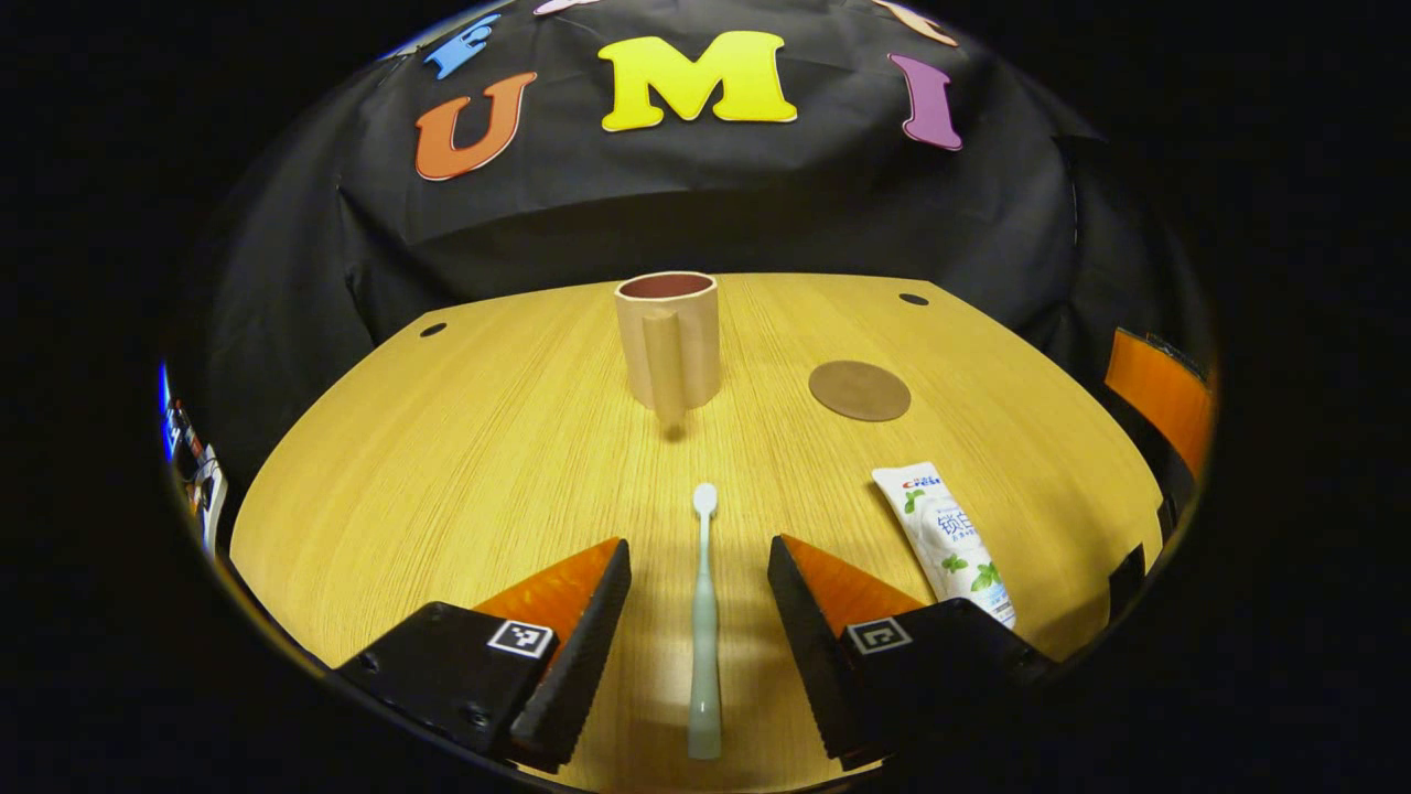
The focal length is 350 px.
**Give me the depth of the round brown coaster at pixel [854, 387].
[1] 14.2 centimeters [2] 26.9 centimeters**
2

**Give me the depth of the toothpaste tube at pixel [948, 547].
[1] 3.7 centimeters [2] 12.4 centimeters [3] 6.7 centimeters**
2

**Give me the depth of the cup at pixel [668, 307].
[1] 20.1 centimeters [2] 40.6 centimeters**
1

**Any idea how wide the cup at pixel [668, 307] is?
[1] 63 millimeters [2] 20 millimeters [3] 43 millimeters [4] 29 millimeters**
1

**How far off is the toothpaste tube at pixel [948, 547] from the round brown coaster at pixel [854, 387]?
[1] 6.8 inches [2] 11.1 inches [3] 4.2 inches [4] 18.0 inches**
1

